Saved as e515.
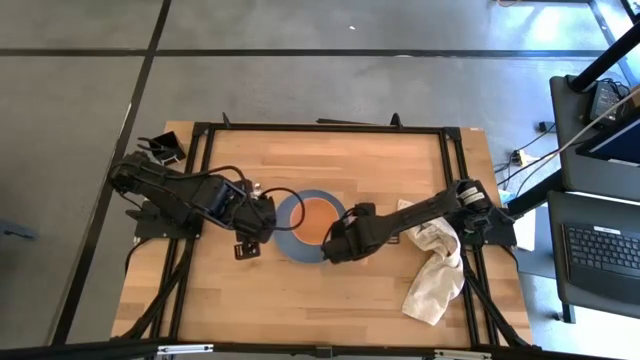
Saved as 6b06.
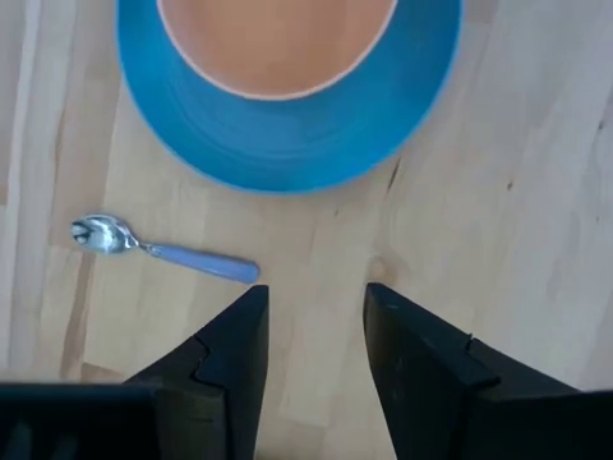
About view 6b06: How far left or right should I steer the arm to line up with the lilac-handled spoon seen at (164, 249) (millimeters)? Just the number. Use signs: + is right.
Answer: -104
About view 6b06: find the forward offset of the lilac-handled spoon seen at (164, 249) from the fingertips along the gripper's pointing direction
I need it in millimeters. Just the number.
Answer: 240
